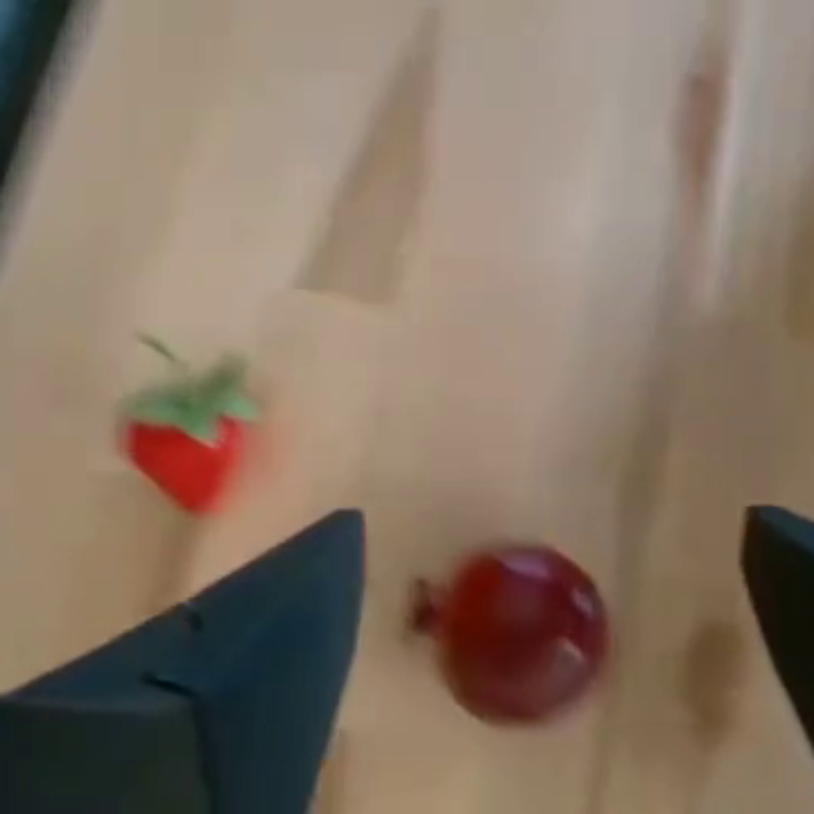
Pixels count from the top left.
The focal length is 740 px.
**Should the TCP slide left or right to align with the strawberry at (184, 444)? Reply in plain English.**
To grasp the strawberry at (184, 444), the jaws have to slide left.

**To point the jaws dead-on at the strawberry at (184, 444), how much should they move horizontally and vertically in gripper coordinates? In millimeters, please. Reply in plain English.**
The sideways and vertical offset from the gripper's axis to the strawberry at (184, 444) is 95 mm to the left and 22 mm down.

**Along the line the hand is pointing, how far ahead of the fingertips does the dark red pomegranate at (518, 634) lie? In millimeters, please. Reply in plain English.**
In the pointing direction, the distance still to close between the jaws and the dark red pomegranate at (518, 634) is 51 mm.

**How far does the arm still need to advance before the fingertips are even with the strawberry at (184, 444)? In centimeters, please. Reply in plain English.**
Projected onto the approach axis, the distance from the fingertips to the strawberry at (184, 444) comes to 8.4 cm.

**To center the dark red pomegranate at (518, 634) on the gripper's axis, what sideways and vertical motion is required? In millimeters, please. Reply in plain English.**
The alignment correction needed for the dark red pomegranate at (518, 634) in the gripper frame is 6 mm to the left and 58 mm down.

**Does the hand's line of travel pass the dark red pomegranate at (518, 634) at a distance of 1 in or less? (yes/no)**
No.

